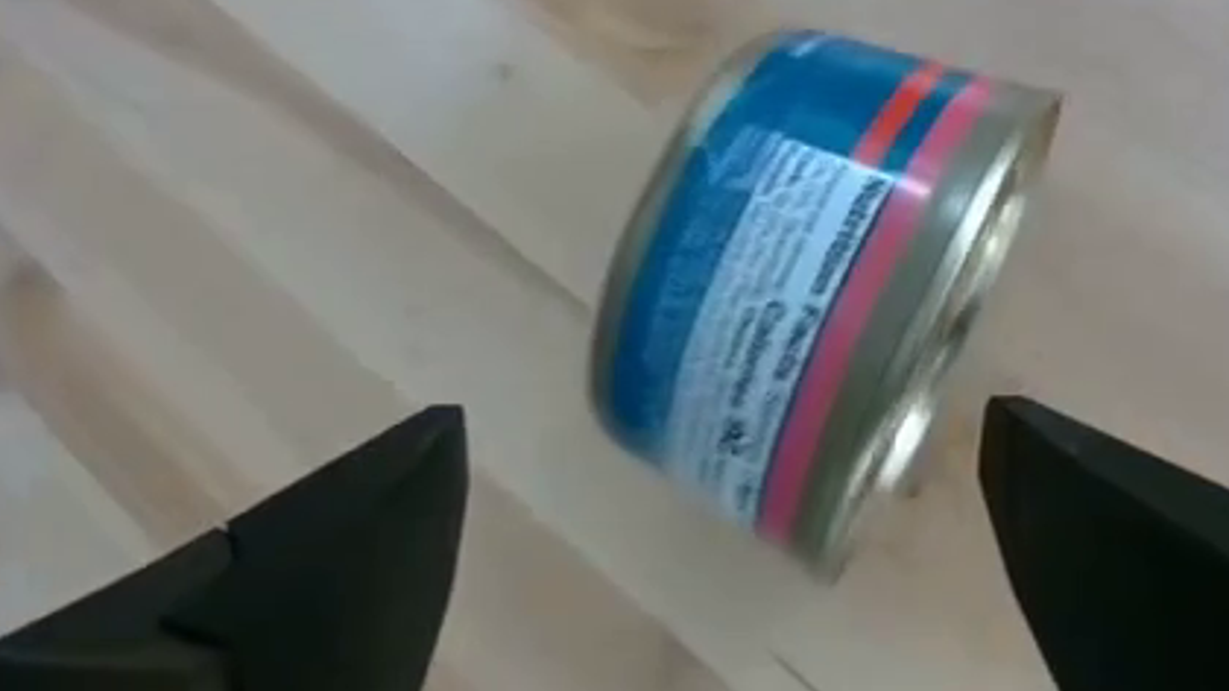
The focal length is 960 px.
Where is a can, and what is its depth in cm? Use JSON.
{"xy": [820, 229], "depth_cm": 12.1}
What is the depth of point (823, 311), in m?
0.120
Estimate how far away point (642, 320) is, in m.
0.132
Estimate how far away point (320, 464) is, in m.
0.238
